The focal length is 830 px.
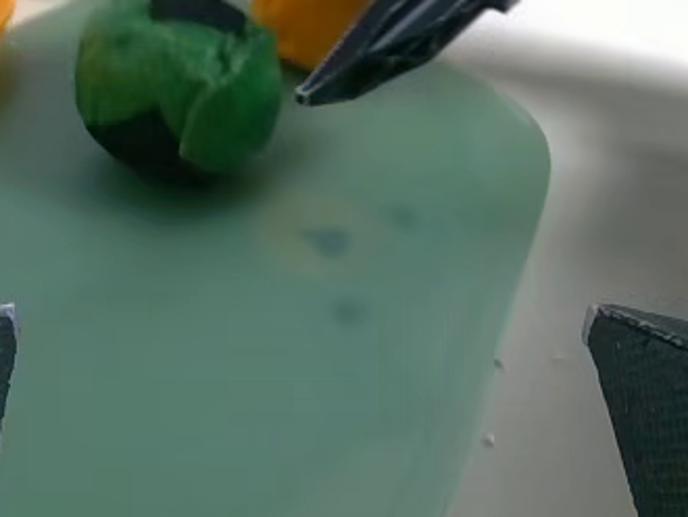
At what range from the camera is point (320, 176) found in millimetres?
282

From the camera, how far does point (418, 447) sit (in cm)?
20.0

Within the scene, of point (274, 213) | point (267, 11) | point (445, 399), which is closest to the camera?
point (445, 399)

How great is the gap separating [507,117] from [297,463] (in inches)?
8.35

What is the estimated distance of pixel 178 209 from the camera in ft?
0.815

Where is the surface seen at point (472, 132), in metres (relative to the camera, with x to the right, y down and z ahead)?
(0.050, -0.050, 0.335)

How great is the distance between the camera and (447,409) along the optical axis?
0.699ft

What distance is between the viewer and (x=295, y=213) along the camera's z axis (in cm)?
26.2

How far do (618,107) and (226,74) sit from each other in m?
0.230

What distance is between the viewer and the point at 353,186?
0.926 feet

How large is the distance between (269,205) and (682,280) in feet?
0.458

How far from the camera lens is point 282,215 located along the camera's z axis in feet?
0.850

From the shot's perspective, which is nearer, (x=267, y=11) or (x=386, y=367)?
(x=386, y=367)

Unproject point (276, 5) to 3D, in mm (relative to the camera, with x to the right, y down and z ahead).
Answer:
(-26, -97, 314)

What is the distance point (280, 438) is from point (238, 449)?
1.1 cm

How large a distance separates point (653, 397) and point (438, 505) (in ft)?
0.347

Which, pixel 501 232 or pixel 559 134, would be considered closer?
pixel 501 232

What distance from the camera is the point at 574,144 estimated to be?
350mm

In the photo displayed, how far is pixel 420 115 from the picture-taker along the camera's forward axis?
13.21 inches

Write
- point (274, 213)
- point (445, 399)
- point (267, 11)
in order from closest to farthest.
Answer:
1. point (445, 399)
2. point (274, 213)
3. point (267, 11)

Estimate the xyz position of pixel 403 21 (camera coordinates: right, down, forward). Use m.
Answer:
(0.015, -0.063, 0.224)

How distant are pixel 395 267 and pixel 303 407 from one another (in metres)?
0.068

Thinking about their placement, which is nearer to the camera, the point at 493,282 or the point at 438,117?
the point at 493,282
